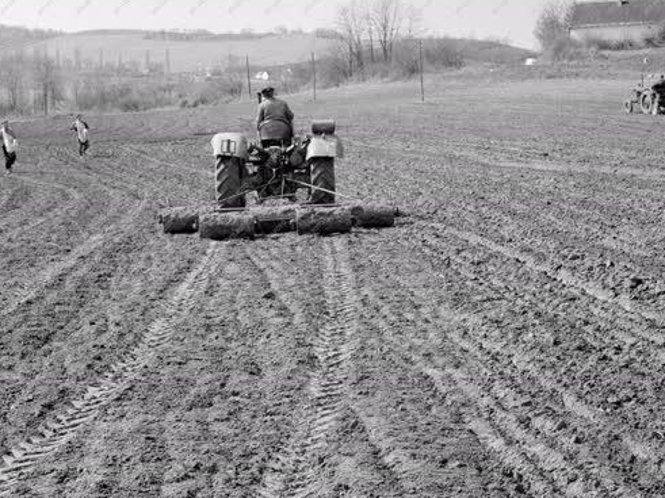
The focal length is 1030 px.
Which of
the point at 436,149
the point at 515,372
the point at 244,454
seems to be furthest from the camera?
the point at 436,149

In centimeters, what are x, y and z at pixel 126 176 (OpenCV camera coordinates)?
(-437, -154, 2201)

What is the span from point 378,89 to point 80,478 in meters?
58.1

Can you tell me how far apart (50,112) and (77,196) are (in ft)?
205

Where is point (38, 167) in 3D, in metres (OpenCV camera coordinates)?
(-7.25, -2.02, 25.60)

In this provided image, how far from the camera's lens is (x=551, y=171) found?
19.4m

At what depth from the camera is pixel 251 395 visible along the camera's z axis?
607cm

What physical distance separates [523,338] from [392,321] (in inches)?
43.1

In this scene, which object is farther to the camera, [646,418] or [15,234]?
[15,234]

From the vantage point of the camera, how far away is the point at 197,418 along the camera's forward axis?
5.68 meters

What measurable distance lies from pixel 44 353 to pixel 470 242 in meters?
5.43

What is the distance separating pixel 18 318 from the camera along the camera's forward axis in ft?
27.2

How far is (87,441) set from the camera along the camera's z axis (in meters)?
5.38

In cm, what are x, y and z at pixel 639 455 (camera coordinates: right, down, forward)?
(145, 97, 487)

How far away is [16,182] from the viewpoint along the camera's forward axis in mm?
21524

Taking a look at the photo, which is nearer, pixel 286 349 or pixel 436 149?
pixel 286 349

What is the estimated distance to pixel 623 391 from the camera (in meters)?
5.81

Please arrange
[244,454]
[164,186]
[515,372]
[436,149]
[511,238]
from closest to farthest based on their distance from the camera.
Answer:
[244,454]
[515,372]
[511,238]
[164,186]
[436,149]

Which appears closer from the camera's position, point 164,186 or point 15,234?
point 15,234

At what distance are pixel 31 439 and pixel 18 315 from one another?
3124 mm

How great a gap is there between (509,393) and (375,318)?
82.1 inches

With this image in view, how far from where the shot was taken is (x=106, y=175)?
74.0ft

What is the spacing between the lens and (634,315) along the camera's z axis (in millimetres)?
7568
